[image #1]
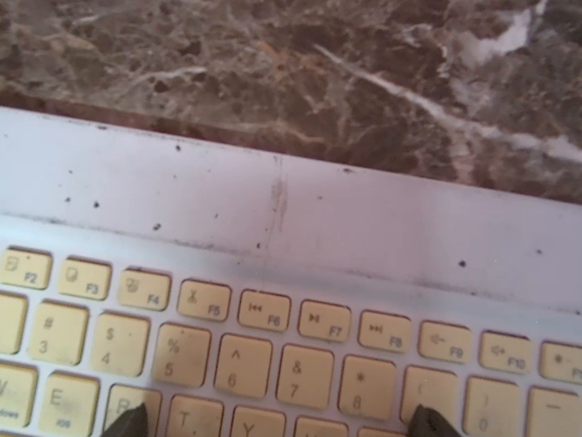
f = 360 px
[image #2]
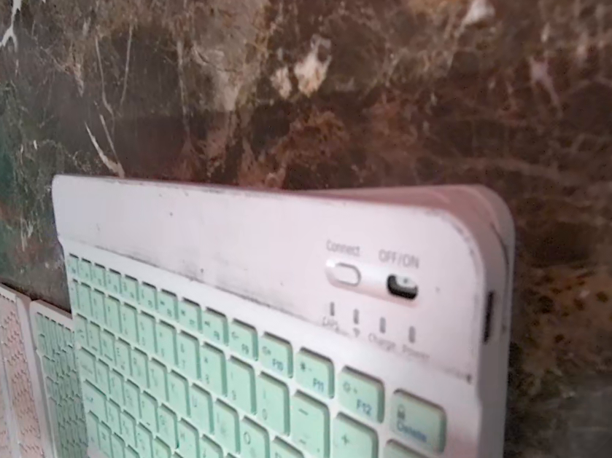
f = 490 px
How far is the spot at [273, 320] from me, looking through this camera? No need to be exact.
132 mm, roughly.
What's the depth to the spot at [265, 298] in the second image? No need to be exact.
Approximately 135 mm.
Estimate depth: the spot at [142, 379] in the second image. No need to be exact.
Roughly 215 mm from the viewpoint.
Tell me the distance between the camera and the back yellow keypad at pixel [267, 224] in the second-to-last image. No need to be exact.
It's about 102 mm away.
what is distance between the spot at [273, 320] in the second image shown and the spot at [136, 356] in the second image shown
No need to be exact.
The distance is about 110 mm.
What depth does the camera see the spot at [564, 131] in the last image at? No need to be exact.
Estimated at 99 mm.
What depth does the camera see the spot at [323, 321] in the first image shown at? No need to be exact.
I'd say 99 mm.
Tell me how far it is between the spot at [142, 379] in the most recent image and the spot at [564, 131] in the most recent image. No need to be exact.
186 mm
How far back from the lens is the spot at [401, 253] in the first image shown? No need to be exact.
Depth: 104 mm.
